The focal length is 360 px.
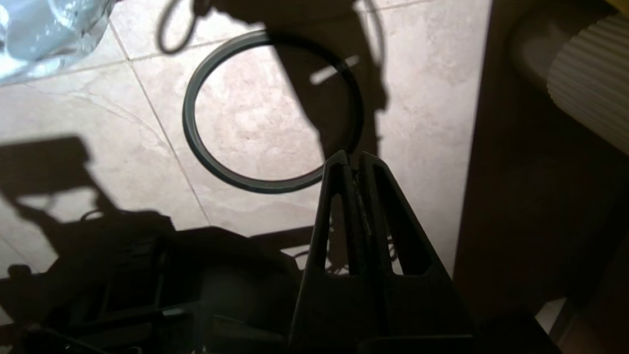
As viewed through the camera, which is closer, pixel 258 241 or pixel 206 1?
pixel 206 1

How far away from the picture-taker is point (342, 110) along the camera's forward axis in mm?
545

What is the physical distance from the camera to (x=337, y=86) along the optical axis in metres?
0.52

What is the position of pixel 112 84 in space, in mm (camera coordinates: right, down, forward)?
(-259, -118, 469)

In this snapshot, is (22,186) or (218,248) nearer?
(22,186)

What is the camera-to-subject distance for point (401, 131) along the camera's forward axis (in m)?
0.59

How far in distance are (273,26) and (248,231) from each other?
14.33 inches

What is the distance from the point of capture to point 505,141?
641mm

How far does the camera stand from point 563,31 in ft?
1.43

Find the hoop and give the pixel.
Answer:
(190, 126)

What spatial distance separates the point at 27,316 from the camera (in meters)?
0.70

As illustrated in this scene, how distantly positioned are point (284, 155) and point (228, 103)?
4.77 inches

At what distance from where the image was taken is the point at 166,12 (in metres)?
0.43

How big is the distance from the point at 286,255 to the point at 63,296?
0.42m

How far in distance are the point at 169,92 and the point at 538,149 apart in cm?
65.0

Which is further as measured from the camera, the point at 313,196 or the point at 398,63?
the point at 313,196

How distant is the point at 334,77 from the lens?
511 mm

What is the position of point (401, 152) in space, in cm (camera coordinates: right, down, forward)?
(14.9, -4.2, 61.2)
